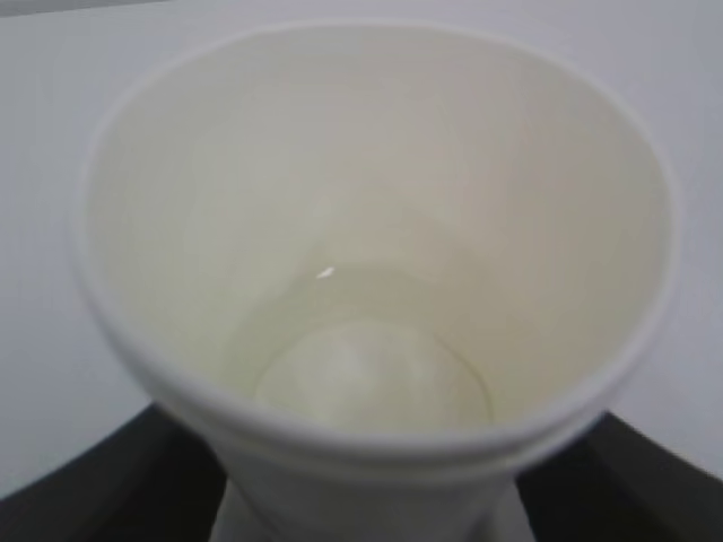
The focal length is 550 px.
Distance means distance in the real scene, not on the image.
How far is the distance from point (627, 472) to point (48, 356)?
0.132 meters

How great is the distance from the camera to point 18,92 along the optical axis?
0.760 ft

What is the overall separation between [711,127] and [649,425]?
143mm

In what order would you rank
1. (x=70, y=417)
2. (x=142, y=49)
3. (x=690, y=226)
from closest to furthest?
1. (x=70, y=417)
2. (x=690, y=226)
3. (x=142, y=49)

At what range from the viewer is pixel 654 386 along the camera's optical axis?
0.447ft

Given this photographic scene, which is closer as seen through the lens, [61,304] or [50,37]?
[61,304]

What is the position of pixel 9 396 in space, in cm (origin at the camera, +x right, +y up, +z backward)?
(-8.3, -3.4, -13.3)

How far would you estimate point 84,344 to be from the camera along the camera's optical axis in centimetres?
14.4

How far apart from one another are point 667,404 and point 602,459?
6.9 centimetres

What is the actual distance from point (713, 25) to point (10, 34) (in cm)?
34.8

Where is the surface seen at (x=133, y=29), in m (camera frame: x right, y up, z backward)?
(-0.111, 0.109, -0.274)

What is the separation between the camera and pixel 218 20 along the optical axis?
28.4 cm

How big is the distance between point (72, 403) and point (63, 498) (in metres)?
0.071

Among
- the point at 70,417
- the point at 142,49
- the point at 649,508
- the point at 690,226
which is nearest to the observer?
the point at 649,508

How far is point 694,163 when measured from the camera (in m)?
0.201

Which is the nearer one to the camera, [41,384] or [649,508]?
[649,508]

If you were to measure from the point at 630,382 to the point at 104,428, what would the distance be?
0.408 feet

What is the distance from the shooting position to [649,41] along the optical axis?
0.890 feet

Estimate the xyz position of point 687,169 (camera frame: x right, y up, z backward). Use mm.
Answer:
(115, 29, -198)

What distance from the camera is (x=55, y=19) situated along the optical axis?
11.10 inches

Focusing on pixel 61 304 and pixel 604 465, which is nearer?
pixel 604 465

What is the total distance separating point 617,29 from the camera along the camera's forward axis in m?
0.279

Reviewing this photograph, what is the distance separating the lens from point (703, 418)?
131 millimetres
